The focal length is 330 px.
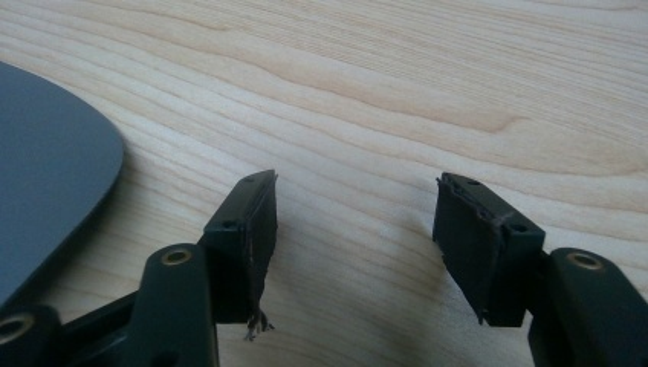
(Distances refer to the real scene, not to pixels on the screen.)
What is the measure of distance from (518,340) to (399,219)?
1.92 inches

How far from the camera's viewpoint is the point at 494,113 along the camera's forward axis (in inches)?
5.41

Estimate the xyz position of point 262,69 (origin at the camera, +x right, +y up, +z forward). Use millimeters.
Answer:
(-27, 49, 144)

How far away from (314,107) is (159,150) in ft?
0.201

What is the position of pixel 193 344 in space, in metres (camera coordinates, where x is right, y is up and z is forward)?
(-0.018, -0.022, 0.046)

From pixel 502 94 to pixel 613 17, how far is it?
8.9 centimetres

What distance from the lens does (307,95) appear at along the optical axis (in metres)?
0.138

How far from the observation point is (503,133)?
133 mm

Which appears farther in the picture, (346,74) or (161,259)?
(346,74)

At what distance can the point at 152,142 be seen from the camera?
0.410 ft

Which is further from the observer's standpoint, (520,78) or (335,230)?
(520,78)

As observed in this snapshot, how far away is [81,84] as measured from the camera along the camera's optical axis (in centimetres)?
13.7

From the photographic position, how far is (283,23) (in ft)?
0.520

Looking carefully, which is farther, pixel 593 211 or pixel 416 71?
pixel 416 71

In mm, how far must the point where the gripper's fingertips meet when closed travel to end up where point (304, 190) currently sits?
17

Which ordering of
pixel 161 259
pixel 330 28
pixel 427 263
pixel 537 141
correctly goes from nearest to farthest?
pixel 161 259, pixel 427 263, pixel 537 141, pixel 330 28

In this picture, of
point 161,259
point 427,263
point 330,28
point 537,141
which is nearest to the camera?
point 161,259

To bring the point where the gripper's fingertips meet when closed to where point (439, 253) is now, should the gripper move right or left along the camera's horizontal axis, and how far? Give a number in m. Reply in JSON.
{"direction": "right", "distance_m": 0.029}

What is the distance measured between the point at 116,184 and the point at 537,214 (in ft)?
0.490

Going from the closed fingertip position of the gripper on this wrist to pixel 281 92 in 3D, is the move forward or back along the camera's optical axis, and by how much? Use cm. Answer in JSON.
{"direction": "forward", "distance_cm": 2.6}

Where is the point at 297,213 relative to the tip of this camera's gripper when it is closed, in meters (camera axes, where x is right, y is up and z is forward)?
(-0.018, -0.004, 0.002)

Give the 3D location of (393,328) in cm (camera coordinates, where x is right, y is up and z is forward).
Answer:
(2.1, -4.3, 9.8)

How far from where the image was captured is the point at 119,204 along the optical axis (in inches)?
4.46

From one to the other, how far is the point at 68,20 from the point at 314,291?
168 mm

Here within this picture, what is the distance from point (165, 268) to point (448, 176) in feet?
0.233

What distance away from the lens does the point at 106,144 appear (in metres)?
0.116

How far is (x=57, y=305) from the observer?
0.322 feet
